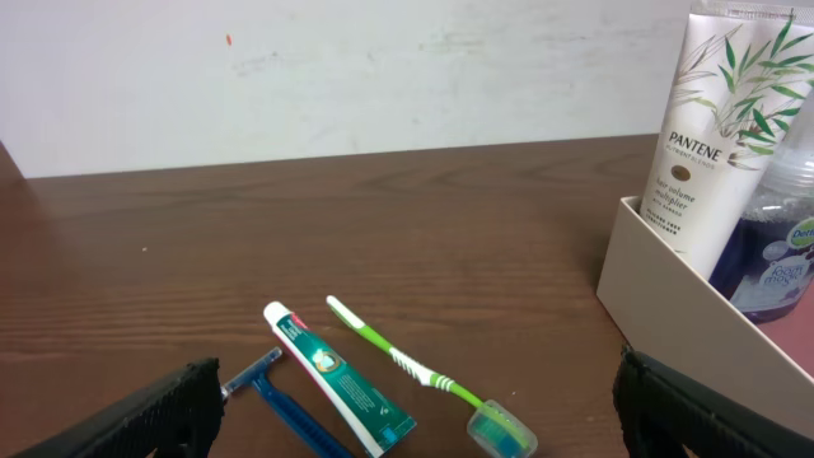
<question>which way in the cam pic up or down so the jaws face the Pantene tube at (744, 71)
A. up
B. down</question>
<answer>A.</answer>
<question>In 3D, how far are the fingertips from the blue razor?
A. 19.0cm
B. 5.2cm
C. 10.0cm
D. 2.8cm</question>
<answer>A.</answer>
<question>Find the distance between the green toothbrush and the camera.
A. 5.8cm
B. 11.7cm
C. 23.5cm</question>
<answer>C.</answer>
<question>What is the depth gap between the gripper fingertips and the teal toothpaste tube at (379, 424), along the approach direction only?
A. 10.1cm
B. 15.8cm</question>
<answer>A.</answer>
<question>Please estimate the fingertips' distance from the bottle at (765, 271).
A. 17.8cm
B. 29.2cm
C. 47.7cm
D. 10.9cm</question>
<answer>B.</answer>
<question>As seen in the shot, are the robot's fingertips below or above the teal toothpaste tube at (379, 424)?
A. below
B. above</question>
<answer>B.</answer>
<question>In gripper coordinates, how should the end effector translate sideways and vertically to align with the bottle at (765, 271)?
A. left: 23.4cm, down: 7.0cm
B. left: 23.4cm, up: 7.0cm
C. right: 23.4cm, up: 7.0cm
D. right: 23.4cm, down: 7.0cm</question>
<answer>D.</answer>
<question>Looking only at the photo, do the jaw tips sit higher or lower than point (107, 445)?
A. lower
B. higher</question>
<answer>B.</answer>
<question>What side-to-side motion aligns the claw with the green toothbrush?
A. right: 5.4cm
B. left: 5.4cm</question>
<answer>A.</answer>
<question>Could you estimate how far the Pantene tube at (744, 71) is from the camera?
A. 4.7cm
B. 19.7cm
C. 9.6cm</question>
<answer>B.</answer>
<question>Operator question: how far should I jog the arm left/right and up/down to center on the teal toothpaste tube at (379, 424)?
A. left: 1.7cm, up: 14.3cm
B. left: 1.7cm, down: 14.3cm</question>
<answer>B.</answer>
